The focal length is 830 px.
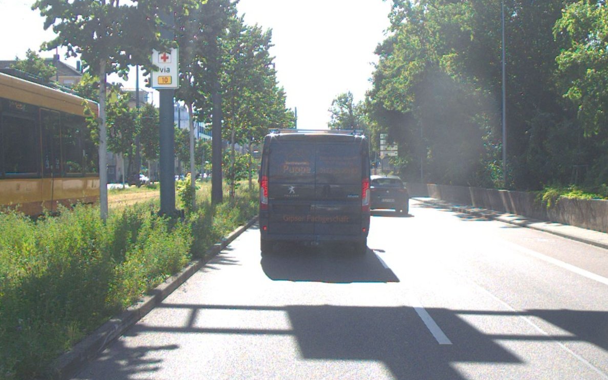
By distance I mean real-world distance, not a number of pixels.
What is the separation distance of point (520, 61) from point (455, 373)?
30976mm

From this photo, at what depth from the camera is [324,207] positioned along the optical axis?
1442cm

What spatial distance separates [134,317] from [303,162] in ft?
22.0

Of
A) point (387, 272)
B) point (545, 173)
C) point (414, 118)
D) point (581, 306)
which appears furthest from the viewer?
point (414, 118)

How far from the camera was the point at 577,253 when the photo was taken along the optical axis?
51.3 ft

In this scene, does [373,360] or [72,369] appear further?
[373,360]

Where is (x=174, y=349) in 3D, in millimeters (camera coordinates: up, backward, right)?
(-1318, -7224, -1121)

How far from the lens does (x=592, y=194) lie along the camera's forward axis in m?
21.8

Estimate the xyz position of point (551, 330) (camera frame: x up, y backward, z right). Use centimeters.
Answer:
(-134, -825, 247)

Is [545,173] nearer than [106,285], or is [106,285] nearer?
[106,285]

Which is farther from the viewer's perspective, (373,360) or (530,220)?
(530,220)

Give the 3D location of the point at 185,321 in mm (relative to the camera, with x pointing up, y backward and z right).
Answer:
(-1262, -8383, -1192)

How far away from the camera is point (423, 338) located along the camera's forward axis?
25.0 ft

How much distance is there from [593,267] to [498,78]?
23533 mm

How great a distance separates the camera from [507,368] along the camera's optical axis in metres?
6.49

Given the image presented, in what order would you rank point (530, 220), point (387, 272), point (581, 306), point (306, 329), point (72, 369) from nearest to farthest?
point (72, 369), point (306, 329), point (581, 306), point (387, 272), point (530, 220)

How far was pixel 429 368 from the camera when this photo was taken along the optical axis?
6542 millimetres

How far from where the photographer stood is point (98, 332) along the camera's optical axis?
7223 mm

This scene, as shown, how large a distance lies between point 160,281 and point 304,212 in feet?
14.3

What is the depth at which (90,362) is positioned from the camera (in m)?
6.48

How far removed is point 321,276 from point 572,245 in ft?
25.2

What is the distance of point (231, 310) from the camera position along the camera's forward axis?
905 centimetres

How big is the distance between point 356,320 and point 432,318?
810 mm
